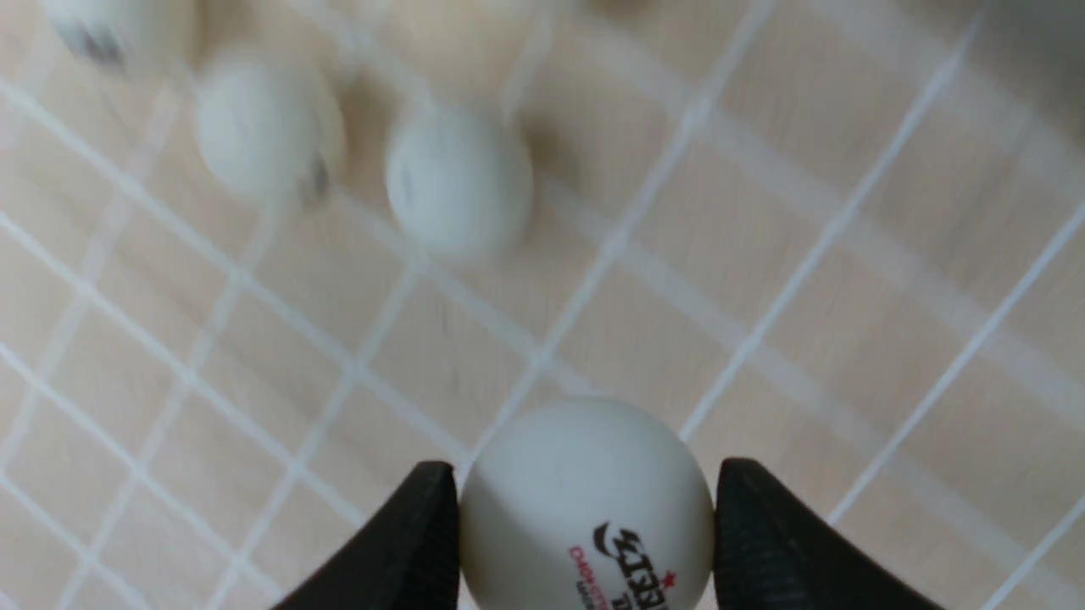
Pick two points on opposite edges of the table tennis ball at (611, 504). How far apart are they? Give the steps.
Real size ≈ 3.6 cm
Opposite edges: (460, 504), (710, 504)
Size in the image = 710 − 460 = 250 px
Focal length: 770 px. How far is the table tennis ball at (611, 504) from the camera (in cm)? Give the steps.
Depth = focal length × real size / size in the image = 770 × 3.6 / 250 = 11.1 cm
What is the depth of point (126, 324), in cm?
26.3
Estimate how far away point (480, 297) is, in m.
0.23
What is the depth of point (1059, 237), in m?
0.20
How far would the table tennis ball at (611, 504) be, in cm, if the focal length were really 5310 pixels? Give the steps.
Depth = focal length × real size / size in the image = 5310 × 3.6 / 250 = 76.5 cm
